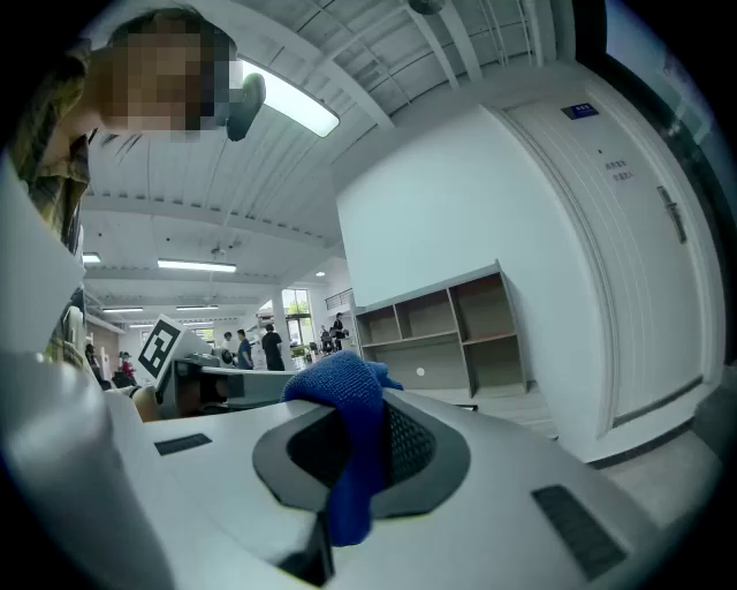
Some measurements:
Q1. Depth-wise, how much farther is the spot at (243, 187) than the spot at (401, 202) in cm?
A1. Approx. 42.0 centimetres

Q2. Tell me how far into the scene the cloth seen at (363, 444) sits, measured from the camera. Use cm.
A2. Approx. 8.0 centimetres

Q3. Give the depth of the spot at (380, 325) relative to the camera. Use cm.
A3. Approx. 118.9 centimetres

Q4. Distance from camera to the spot at (243, 269) minus distance to the spot at (435, 319): what is it in cm?
A4. Approx. 223.8 centimetres

Q5. Work out how far the spot at (456, 213) is from the camera's viewpoint. Use cm.
A5. Approx. 87.7 centimetres

Q6. Depth of the spot at (228, 328) from the viewer in cm?
A6. Approx. 425.5 centimetres

Q7. Please compute the straight-line distance between the cloth seen at (363, 444) and the spot at (228, 328). Use cm.
A7. Approx. 591.4 centimetres

Q8. How long would a straight line from the spot at (456, 213) to the spot at (243, 187) be in cm?
A8. Approx. 216.5 centimetres

